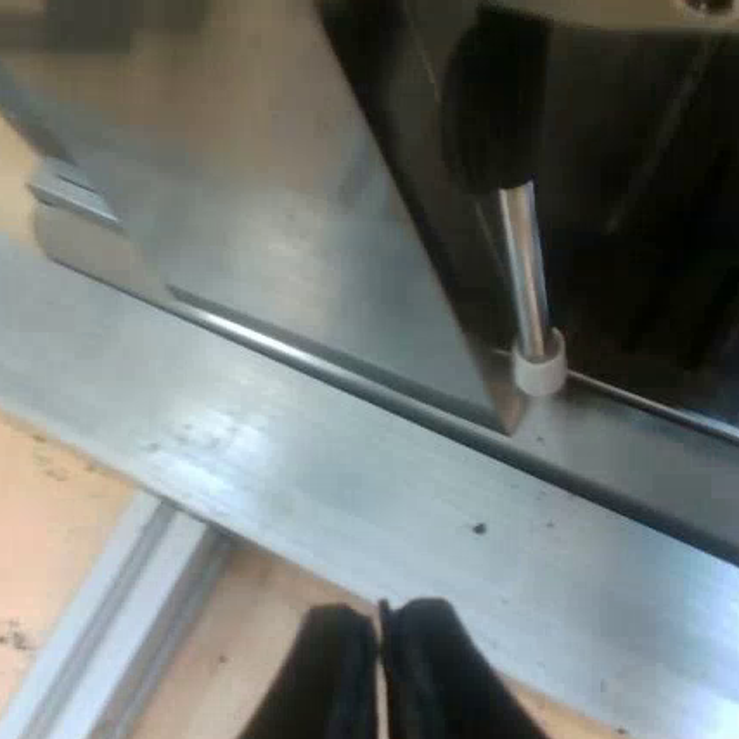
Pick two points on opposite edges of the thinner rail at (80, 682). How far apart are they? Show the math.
True size ≈ 3.5 cm
Edge pixels: (38, 657), (136, 715)
Size in pixels = √((136 - 38)² + (715 - 657)²) = 114 px
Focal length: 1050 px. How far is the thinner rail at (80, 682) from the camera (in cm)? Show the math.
Depth = focal length · true size / size in pixels = 1050 · 3.5 / 114 = 32.2 cm
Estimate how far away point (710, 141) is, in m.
0.294
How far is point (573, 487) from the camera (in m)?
0.277
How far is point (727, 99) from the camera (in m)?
0.297
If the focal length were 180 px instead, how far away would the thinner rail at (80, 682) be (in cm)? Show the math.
Depth = focal length · true size / size in pixels = 180 · 3.5 / 114 = 5.5 cm
